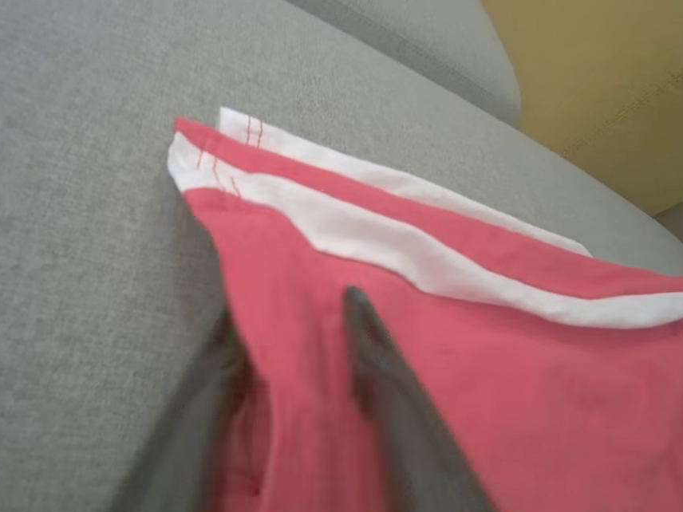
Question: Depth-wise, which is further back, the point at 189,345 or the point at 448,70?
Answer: point at 448,70

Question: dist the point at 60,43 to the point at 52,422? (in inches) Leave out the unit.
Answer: 5.6

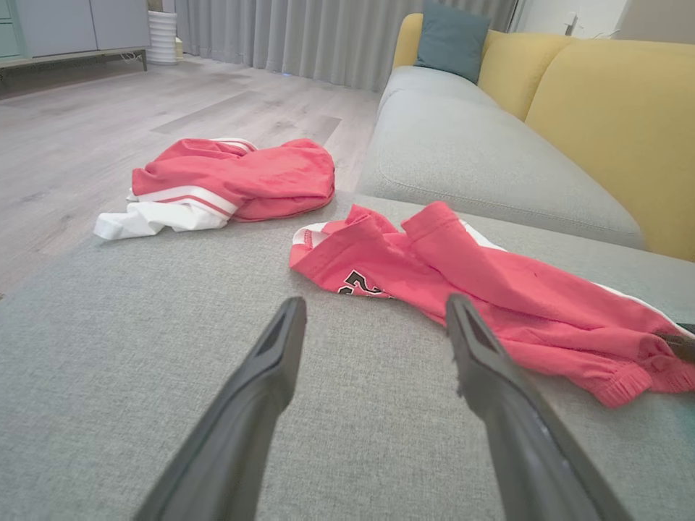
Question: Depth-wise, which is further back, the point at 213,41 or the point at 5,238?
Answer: point at 213,41

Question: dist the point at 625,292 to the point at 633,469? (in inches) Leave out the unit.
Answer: 7.8

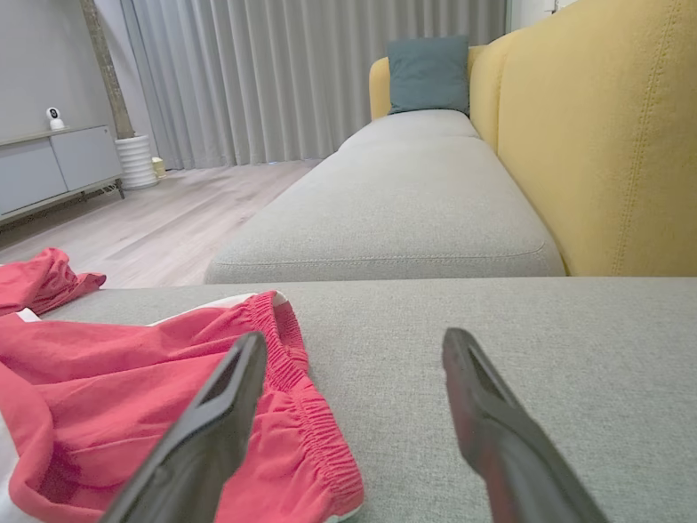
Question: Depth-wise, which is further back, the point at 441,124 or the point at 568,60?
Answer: point at 441,124

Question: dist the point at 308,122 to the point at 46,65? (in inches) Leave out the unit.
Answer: 73.1

